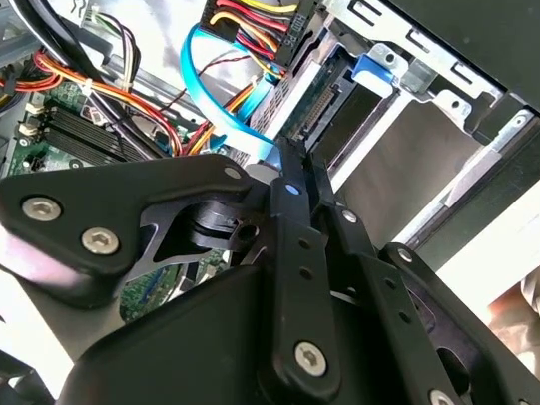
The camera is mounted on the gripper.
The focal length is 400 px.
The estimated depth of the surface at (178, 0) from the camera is 11.0 inches.
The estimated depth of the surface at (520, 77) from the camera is 5.5 inches.
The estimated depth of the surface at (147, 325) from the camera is 2.6 inches.
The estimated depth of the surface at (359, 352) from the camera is 3.1 inches.
